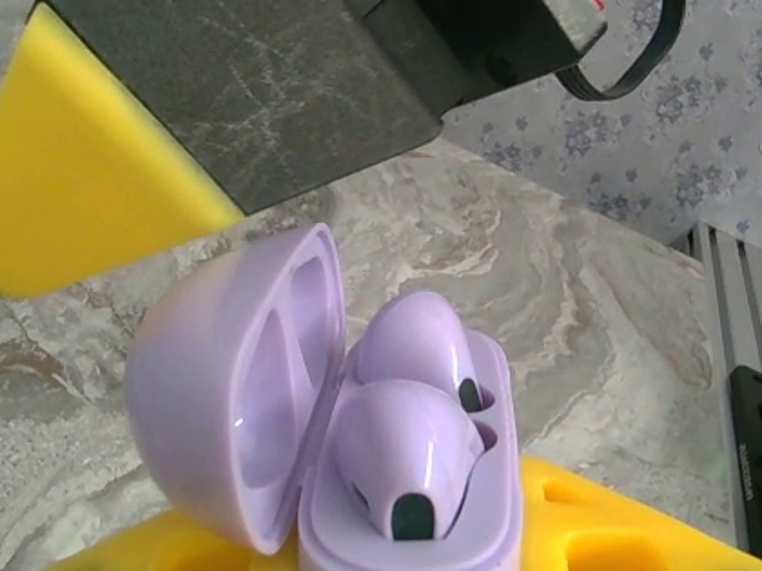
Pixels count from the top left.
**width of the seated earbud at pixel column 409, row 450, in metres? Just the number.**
0.013

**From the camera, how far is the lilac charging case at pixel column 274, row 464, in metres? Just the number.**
0.067

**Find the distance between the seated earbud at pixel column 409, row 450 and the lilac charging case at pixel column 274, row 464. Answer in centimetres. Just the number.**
1.4

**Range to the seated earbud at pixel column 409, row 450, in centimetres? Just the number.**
6.1

